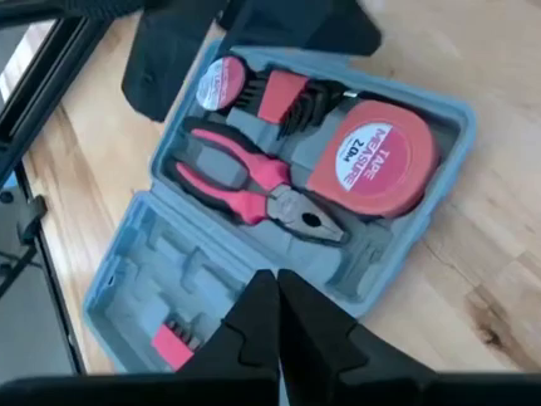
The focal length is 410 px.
Input: what's the side-to-side gap from the fingers to the round red tape measure at (377, 164)
Report lengths in millimeters.
Output: Right 60 mm
Input: hey which is nearer the gripper tips, the tool case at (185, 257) or the pliers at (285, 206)?
Output: The pliers
Input: Along the gripper's pointing direction, how far is the fingertip plane from the round red tape measure at (377, 164)? Report lengths in millimeters.
Output: 116 mm
Input: Seen from my wrist camera, is the round red tape measure at (377, 164) above or below my line, and how far? Report lengths in millimeters.
Output: Up 12 mm
